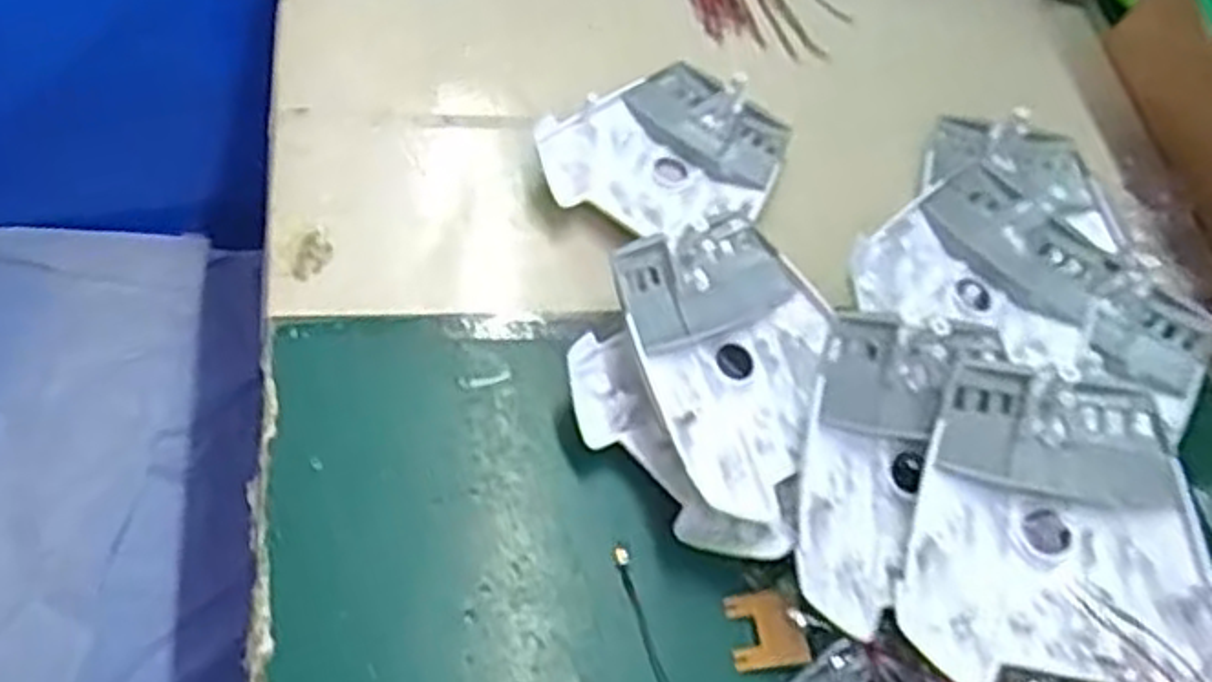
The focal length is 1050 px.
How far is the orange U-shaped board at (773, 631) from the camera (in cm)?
37.0
